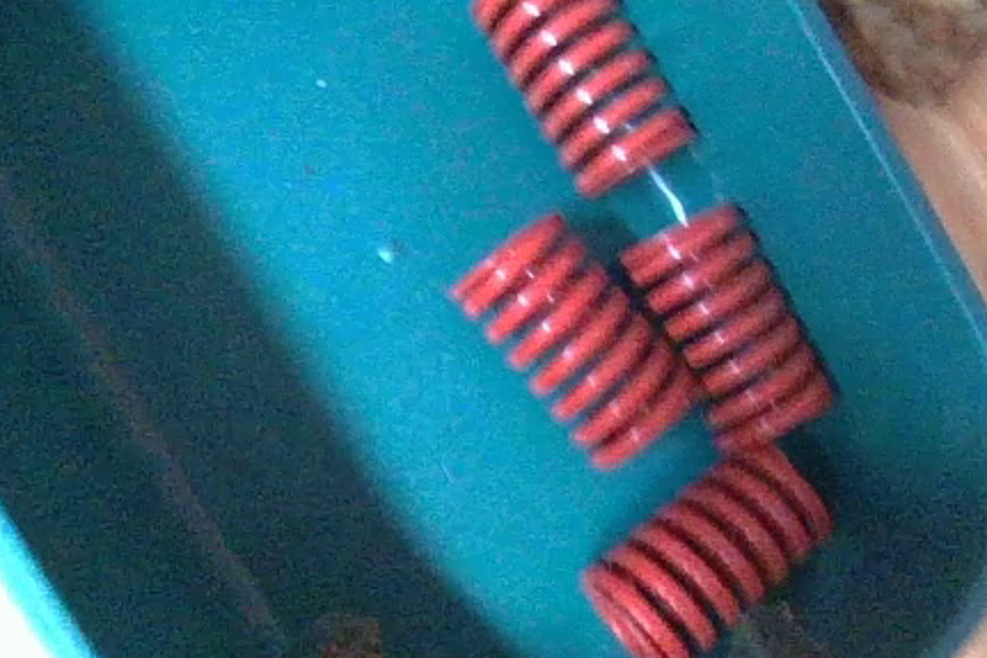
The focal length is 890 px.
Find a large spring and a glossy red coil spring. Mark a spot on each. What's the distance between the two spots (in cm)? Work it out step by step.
Large spring: at (727, 542), depth ≈ 18.9 cm
Glossy red coil spring: at (564, 40), depth ≈ 19.3 cm
Offset in the image plane ≈ 11.3 cm
Depth offset = 19.3 − 18.9 = 0.4 cm
Straight-line distance = √(offset in the image plane² + depth offset²) = √(11.3² + 0.4²) = 11.3 cm
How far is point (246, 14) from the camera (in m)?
0.20
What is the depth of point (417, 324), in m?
0.20
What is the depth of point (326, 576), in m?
0.20
